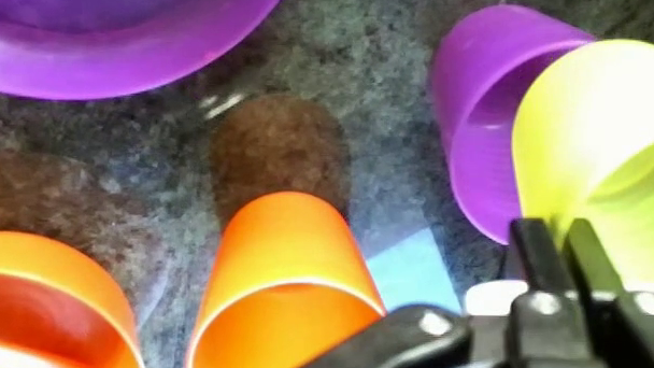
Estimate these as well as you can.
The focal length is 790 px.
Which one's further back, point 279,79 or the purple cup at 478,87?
Point 279,79
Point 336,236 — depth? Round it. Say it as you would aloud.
Thirty-one centimetres
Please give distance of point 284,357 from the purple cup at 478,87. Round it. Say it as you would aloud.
Fifteen centimetres
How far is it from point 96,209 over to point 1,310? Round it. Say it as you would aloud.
Seven centimetres
